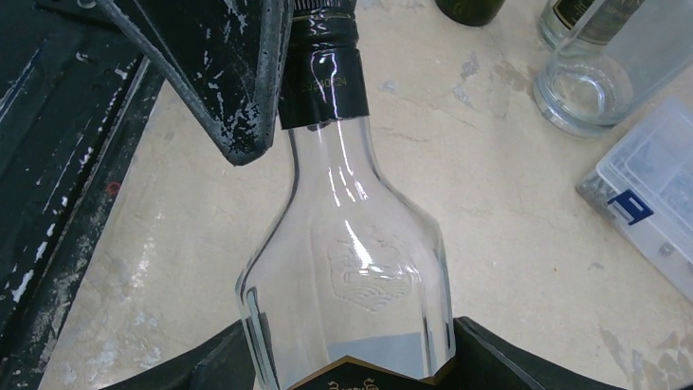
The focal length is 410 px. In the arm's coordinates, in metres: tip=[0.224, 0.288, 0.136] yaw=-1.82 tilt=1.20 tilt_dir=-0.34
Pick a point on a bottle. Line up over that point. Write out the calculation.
Bottle: at (342, 289)
Spot straight below the gripper: (356, 325)
Offset right in the picture ≈ -0.011 m
Offset up in the picture ≈ 0.002 m
Picture right, in the arm's axes = (cos(yaw), sin(yaw)) = (cos(-1.82), sin(-1.82)) = (-0.247, -0.969)
Picture up, in the arm's axes = (-sin(yaw), cos(yaw)) = (0.969, -0.247)
Move = offset right × picture right + offset up × picture up = -0.011 × (-0.247, -0.969) + 0.002 × (0.969, -0.247) = (0.005, 0.010) m
New position = tip + move = (0.224, 0.288) + (0.005, 0.010) = (0.229, 0.298) m
Length of the move = √(0.005² + 0.010²) = 0.011 m
Lined up before the move (within 0.02 m)? 0.011 < 0.02, so yes
